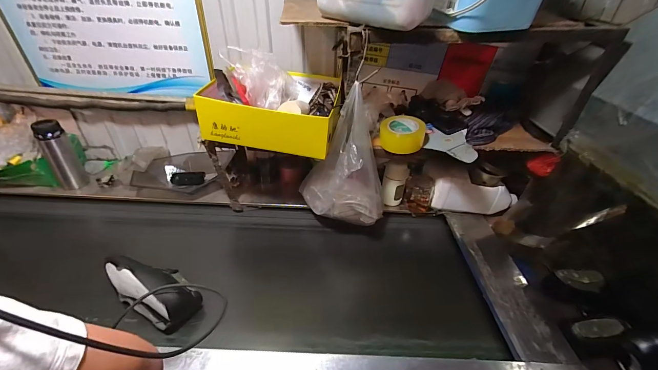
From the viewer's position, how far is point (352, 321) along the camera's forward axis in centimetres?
75.7

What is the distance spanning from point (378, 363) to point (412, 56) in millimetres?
834

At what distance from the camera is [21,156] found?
983 millimetres

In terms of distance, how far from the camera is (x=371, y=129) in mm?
855

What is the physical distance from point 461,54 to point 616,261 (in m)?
0.75

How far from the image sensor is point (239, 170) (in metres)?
1.07

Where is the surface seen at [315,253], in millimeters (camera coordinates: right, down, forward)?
(-41, 206, 878)

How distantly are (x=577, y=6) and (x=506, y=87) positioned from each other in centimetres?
25.1

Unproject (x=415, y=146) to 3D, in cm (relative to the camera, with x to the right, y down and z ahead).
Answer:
(23.3, -10.2, 78.3)

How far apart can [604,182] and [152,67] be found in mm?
1285

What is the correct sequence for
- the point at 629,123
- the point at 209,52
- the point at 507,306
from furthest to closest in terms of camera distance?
the point at 209,52
the point at 507,306
the point at 629,123

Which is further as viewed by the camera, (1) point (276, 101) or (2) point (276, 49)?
(2) point (276, 49)

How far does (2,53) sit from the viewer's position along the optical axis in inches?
36.97

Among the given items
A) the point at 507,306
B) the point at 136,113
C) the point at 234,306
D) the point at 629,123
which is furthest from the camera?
the point at 136,113

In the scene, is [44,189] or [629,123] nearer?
[629,123]

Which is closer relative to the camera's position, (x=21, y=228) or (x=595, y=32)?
(x=595, y=32)

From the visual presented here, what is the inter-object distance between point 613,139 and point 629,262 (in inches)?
14.18

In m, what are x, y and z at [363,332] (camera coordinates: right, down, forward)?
(0.086, 0.371, 0.736)

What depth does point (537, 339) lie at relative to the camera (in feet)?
2.13

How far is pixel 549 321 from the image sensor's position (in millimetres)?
675

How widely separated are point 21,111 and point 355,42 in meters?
1.21

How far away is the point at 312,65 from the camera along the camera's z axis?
3.095ft

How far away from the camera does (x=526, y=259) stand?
3.000 feet
